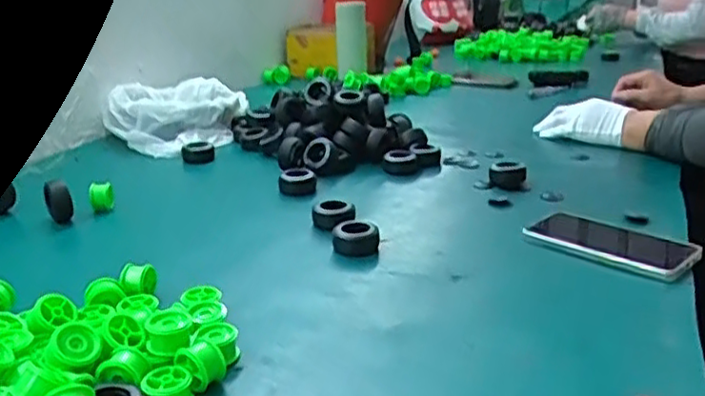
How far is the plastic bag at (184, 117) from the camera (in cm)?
124.1
